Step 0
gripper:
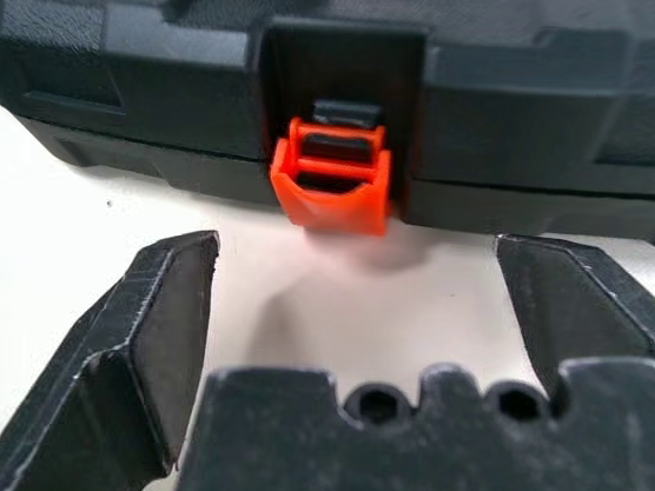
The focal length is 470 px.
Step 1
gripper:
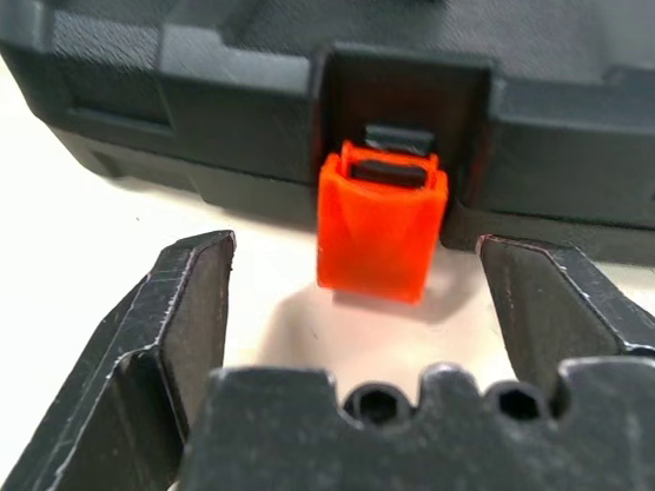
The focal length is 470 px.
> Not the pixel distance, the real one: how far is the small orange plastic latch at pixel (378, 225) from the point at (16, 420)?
About 0.099 m
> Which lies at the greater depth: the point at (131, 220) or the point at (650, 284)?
The point at (131, 220)
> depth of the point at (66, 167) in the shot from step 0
About 0.162 m
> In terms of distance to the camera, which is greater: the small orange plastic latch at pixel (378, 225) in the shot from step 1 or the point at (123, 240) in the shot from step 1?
The point at (123, 240) in the shot from step 1
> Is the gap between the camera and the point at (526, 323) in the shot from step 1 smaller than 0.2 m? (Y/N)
Y
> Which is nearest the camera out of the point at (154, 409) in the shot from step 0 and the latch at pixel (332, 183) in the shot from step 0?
The point at (154, 409) in the shot from step 0
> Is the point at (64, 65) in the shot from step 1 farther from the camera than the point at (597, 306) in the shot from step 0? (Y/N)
Y
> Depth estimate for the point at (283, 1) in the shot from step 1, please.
About 0.105 m
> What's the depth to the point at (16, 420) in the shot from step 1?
About 0.113 m
